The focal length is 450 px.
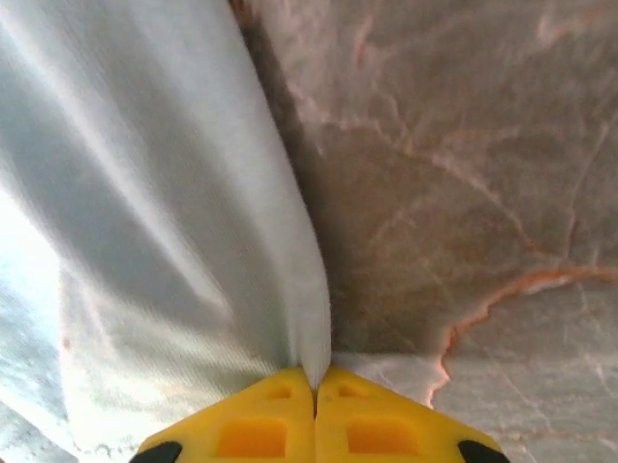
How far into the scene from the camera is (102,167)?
83 mm

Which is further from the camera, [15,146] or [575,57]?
[15,146]

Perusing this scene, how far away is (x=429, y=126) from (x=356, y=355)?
0.194 ft

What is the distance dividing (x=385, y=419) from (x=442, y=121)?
4.6 centimetres

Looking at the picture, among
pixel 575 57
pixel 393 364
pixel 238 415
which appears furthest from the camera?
pixel 393 364

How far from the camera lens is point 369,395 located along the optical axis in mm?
78

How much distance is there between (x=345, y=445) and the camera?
0.208ft

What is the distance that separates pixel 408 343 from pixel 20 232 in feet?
0.30

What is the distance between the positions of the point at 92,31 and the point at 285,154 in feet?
0.11

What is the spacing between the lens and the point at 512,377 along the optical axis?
92mm

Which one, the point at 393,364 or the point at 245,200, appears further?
the point at 393,364

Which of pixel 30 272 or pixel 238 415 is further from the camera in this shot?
pixel 30 272

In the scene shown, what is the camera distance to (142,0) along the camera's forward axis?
0.201 ft

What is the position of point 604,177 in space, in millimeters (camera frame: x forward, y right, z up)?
(59, 40, 7)

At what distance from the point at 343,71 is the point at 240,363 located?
0.07m

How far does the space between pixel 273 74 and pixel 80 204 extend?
51 mm

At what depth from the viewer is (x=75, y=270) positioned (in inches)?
3.79

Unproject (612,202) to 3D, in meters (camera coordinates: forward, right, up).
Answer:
(0.061, 0.042, 0.004)

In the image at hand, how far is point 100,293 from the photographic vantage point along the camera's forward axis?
9.8cm

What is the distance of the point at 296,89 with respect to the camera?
0.07 meters

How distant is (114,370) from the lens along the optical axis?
0.12 m

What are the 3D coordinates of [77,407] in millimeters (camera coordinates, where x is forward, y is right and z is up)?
(138, -70, -53)

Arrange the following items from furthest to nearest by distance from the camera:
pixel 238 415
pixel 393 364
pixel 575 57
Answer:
pixel 393 364 > pixel 238 415 > pixel 575 57
